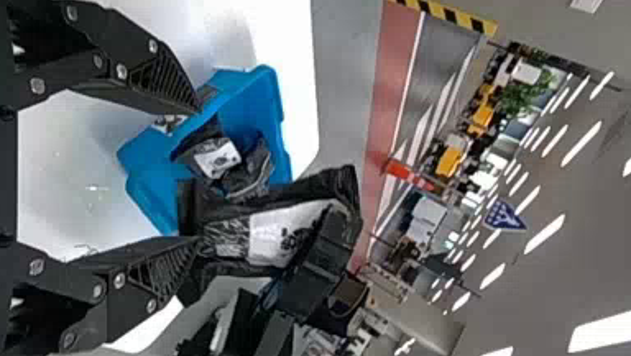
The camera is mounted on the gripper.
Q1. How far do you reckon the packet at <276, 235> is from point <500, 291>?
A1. 6.31 metres

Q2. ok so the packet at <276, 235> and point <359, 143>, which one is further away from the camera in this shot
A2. point <359, 143>

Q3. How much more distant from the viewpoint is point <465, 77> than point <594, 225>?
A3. 3.31 metres

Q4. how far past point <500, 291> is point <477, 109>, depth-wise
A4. 3.50 metres

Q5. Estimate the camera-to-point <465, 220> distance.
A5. 8.61 metres

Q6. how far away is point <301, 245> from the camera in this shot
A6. 0.23 metres

